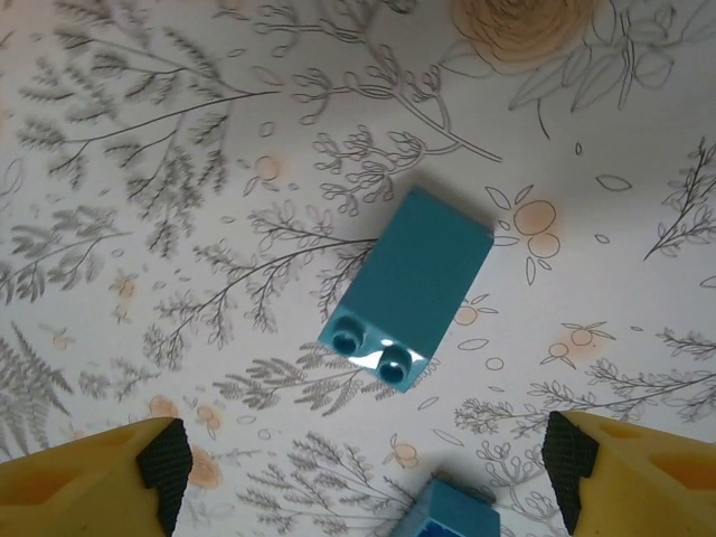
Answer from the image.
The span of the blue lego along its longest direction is 5.8 cm.
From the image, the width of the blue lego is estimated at 3.2 cm.
